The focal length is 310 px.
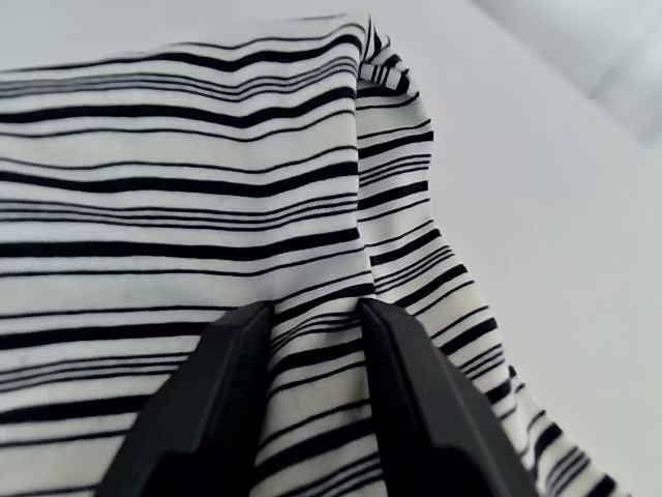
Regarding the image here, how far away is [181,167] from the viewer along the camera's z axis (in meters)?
0.106

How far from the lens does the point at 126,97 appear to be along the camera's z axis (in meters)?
0.113

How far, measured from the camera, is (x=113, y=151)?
0.342 ft

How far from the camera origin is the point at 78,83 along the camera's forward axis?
0.370 ft

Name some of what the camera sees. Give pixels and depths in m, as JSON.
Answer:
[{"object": "striped T-shirt", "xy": [208, 155], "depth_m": 0.110}]

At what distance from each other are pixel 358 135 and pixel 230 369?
10.5 centimetres

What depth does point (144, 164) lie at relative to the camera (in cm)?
10.4

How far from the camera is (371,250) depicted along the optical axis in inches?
4.47

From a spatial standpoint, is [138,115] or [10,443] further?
[138,115]

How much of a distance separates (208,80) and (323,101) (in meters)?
0.045

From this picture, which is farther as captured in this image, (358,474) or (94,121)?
(94,121)

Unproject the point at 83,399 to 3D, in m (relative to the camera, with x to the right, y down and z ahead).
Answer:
(-0.063, 0.033, 0.081)

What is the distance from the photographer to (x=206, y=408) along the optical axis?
58 mm

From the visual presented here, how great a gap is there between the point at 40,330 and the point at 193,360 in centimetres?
5.2

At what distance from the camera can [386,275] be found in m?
0.112

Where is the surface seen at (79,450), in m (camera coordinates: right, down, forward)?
(-0.062, 0.045, 0.077)

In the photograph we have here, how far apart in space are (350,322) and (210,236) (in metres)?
0.052
